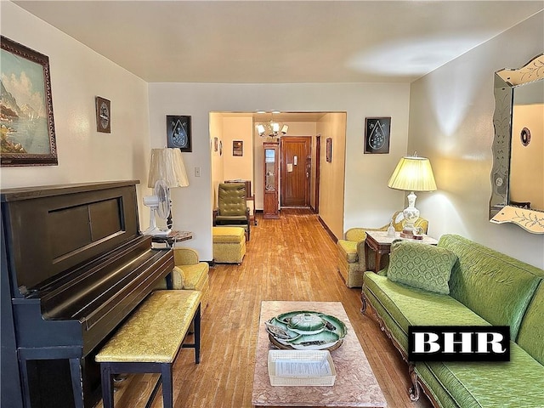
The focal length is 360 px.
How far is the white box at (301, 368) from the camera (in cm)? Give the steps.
Edges: (267, 368), (334, 368)
Real span ~ 32.8 cm
Span in pixels = 334 - 267 = 67 px
Depth = focal length * real span / span in pixels = 360 * 32.8 / 67 = 176.2 cm
